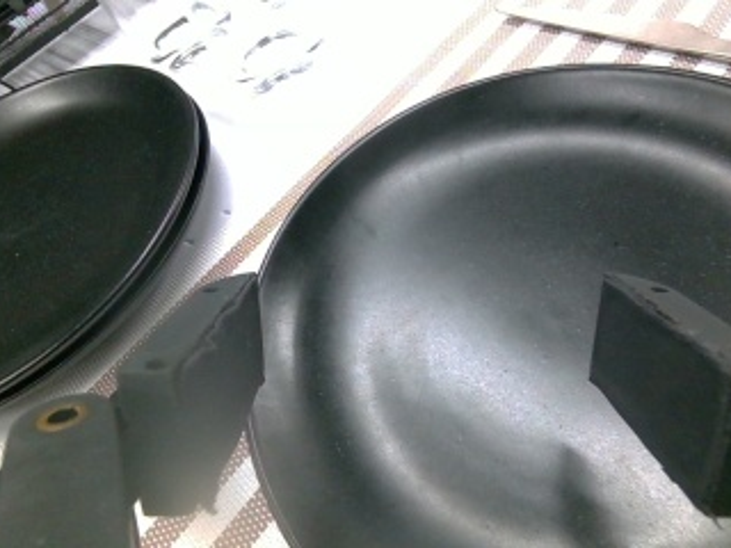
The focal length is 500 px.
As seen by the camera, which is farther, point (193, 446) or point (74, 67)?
point (74, 67)

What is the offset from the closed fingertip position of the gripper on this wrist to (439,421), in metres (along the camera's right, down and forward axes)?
(0.010, 0.040, 0.044)

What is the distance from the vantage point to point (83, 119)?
289mm

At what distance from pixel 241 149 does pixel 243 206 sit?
0.141ft

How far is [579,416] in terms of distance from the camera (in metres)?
0.145

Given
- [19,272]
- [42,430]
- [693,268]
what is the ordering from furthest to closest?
[19,272], [693,268], [42,430]

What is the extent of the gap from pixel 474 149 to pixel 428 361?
94mm

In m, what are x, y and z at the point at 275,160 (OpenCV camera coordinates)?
(-0.046, -0.058, 0.258)

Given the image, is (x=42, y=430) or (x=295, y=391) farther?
(x=295, y=391)

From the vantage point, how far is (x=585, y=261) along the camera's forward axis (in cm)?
17.2

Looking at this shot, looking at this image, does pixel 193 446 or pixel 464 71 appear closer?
pixel 193 446

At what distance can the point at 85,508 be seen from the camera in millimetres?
50

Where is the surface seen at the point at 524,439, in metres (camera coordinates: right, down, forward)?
(0.048, 0.050, 0.146)

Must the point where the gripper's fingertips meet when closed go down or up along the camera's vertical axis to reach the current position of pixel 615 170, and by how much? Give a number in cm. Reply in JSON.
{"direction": "up", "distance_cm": 4.6}

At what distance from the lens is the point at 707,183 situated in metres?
0.170

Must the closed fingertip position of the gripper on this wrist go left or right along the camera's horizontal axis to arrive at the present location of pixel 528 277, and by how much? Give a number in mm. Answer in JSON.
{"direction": "right", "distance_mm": 45}

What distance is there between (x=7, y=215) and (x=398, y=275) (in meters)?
0.215

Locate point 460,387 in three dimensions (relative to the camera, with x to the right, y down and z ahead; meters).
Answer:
(0.031, 0.037, 0.161)

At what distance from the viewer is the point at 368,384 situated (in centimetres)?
16.8

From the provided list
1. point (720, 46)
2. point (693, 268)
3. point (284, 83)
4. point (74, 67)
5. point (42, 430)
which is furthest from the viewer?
point (74, 67)

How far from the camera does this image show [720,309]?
0.149m

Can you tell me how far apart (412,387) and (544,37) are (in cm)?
19.8

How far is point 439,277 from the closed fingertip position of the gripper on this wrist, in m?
0.074

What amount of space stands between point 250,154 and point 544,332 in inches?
7.09

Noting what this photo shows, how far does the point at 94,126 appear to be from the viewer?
28.3cm

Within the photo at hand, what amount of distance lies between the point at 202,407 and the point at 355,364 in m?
0.100

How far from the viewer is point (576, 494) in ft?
0.442
